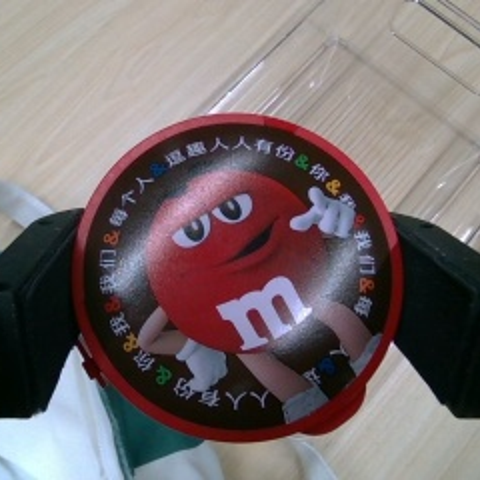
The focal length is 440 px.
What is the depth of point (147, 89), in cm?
34.1
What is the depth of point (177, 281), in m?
0.081
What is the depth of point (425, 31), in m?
0.353
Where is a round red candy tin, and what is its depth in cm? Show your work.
Location: (239, 263)
Edge pixels: (75, 277), (401, 277)
Apparent size = 401 - 75 = 326 px
Actual size ~ 6.2 cm
Distance = focal length * actual size / apparent size = 440 * 6.2 / 326 = 8.4 cm
